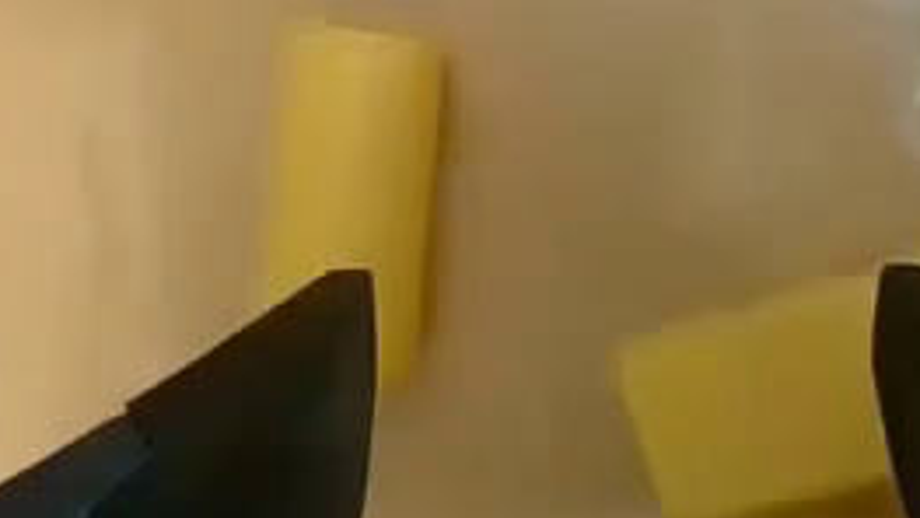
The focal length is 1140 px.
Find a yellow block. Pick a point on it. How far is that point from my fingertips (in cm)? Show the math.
Where the fingertips would meet: pixel (619, 319), depth ≈ 10.9 cm
Yellow block: pixel (358, 92), depth ≈ 20.4 cm
Ahead = object depth - fingertip depth = 20.4 - 10.9 = 9.5 cm
Right of the fingertips ≈ -3.8 cm
Down from the fingertips ≈ -2.5 cm
Total distance = sqrt(ahead^2 + right^2 + down^2) = sqrt(9.5^2 + (-3.8)^2 + (-2.5)^2) = 10.5 cm
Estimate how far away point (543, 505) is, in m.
0.209
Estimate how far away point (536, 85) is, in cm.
21.3
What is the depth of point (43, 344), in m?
0.243
